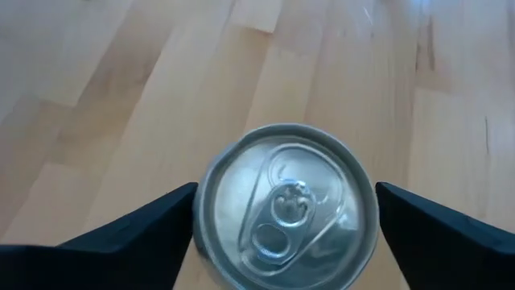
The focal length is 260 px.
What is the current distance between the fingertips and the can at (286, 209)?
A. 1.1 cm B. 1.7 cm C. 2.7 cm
C
